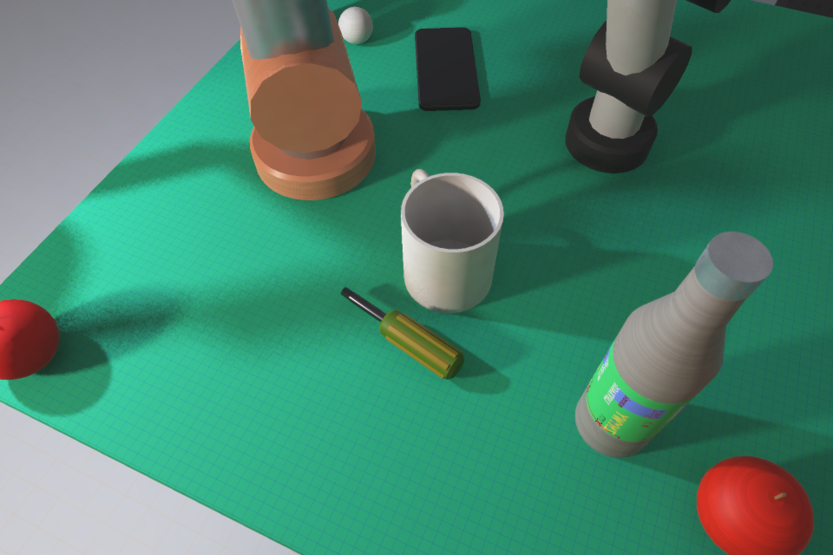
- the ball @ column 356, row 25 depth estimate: 72 cm
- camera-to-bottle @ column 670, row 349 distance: 34 cm
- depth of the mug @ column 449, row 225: 56 cm
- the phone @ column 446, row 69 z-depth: 71 cm
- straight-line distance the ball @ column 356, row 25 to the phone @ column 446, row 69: 12 cm
